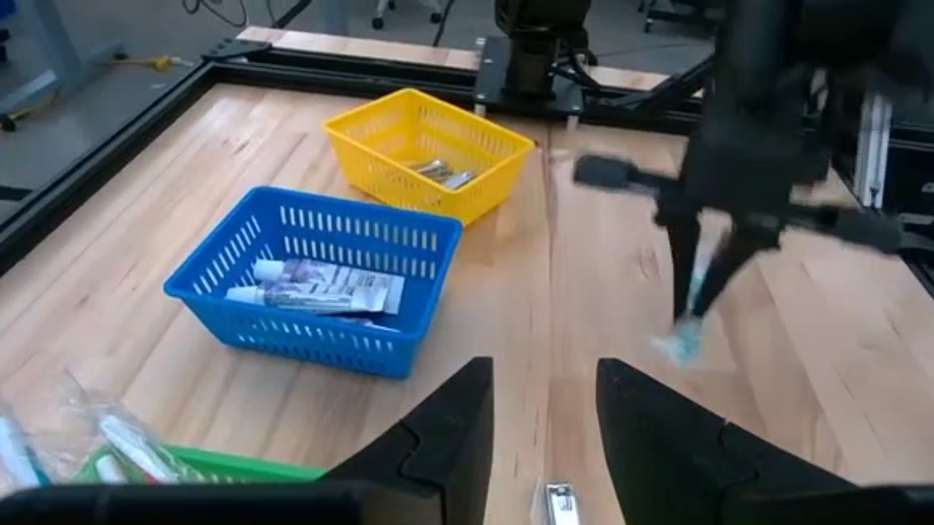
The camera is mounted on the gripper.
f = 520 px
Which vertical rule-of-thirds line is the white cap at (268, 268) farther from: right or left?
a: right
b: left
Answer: a: right
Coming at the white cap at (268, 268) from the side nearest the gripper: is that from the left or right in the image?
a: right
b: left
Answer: a: right
